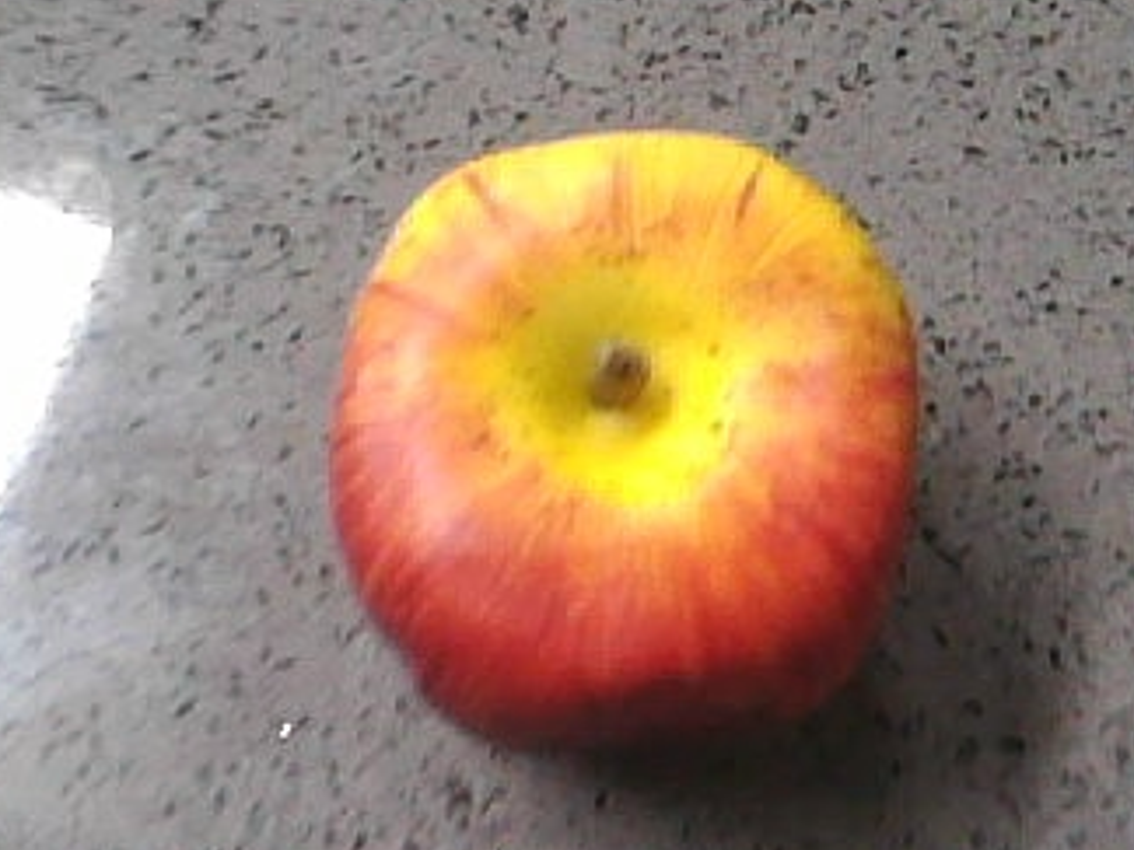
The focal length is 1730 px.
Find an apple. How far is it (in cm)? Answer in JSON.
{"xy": [624, 411], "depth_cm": 17.4}
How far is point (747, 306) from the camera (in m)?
0.173
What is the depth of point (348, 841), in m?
0.225
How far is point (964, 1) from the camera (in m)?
0.245
